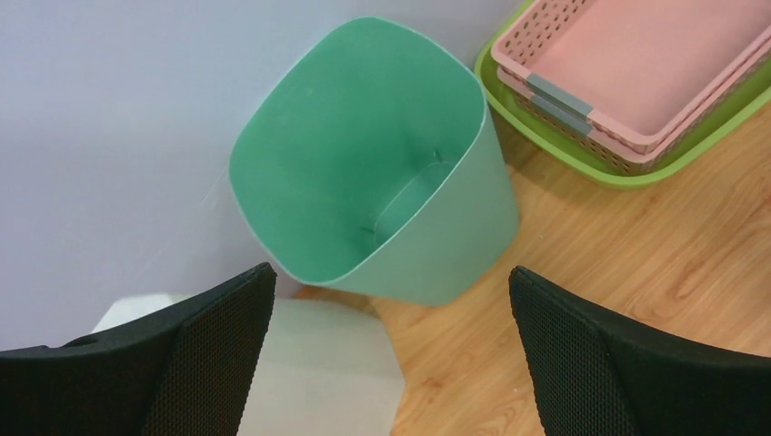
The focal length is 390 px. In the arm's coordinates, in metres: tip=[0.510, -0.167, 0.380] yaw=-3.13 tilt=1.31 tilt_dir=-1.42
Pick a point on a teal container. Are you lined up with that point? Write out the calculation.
Teal container: at (370, 183)
Spot straight below the gripper: (535, 350)
Offset right in the image ≈ -0.180 m
Offset up in the image ≈ 0.218 m
Image right, in the arm's axes = (cos(yaw), sin(yaw)) = (cos(-3.13), sin(-3.13)) = (-1.000, -0.012)
Image up, in the arm's axes = (-sin(yaw), cos(yaw)) = (0.012, -1.000)
Move = offset right × image right + offset up × image up = -0.180 × (-1.000, -0.012) + 0.218 × (0.012, -1.000) = (0.183, -0.216) m
New position = tip + move = (0.510, -0.167) + (0.183, -0.216) = (0.693, -0.383) m
Length of the move = √(0.183² + (-0.216)²) = 0.283 m
Lined up (within 0.02 m)? 0.283 ≥ 0.02, so no
